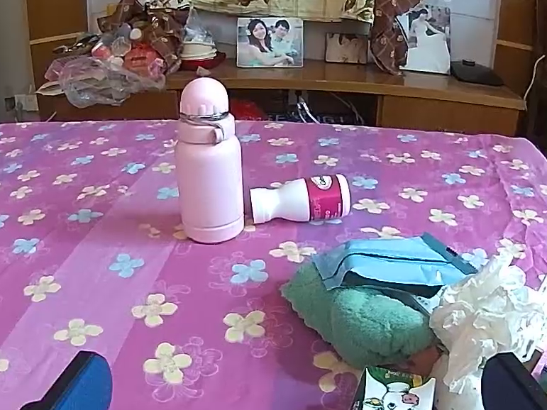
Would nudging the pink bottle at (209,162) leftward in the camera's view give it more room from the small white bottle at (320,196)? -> yes
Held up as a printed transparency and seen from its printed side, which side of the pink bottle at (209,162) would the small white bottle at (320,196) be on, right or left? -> right
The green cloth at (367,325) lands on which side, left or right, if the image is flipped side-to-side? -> left
